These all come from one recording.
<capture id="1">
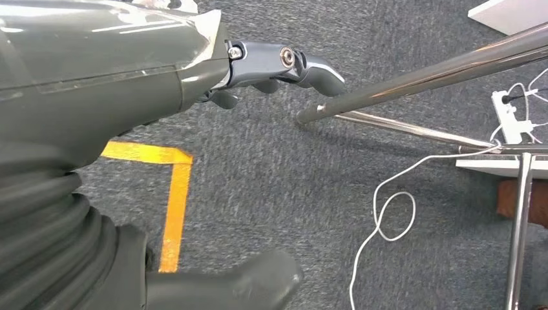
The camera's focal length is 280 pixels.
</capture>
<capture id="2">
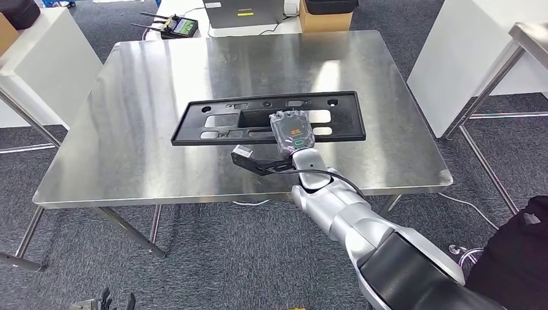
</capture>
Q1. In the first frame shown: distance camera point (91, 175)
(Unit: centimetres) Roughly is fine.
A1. Around 7cm

